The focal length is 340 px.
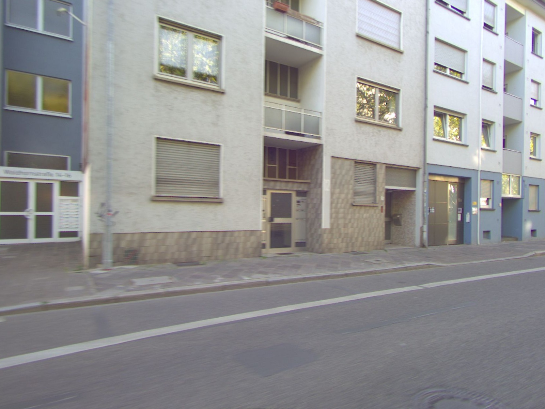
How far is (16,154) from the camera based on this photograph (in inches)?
462

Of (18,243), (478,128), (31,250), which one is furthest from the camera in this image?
(478,128)

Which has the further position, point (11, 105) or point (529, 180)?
point (529, 180)

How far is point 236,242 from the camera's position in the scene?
9419 millimetres

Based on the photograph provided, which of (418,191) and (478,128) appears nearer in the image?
(418,191)

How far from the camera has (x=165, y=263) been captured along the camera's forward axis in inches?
315

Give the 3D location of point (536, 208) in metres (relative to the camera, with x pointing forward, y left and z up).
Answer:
(19.74, -15.12, -0.22)

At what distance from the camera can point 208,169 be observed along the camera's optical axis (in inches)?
356

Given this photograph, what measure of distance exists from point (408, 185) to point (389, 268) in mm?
5624

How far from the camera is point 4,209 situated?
34.8ft

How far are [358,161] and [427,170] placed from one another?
4102 millimetres

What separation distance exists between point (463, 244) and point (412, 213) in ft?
9.52

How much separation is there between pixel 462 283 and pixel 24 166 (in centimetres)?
1310

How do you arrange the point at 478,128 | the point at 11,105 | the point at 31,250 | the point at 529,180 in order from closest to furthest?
the point at 31,250
the point at 11,105
the point at 478,128
the point at 529,180

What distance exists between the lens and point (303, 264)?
8578mm

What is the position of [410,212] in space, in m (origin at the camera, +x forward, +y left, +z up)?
(14.17, -5.72, -0.31)

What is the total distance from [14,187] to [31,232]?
1516 millimetres

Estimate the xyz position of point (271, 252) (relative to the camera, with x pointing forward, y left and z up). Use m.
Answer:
(10.50, 0.01, -1.43)

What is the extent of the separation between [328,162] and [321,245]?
2679 mm

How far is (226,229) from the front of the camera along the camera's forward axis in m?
9.28

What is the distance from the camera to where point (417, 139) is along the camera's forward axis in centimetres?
1380

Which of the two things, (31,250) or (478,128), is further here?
(478,128)

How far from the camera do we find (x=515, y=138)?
18775 millimetres
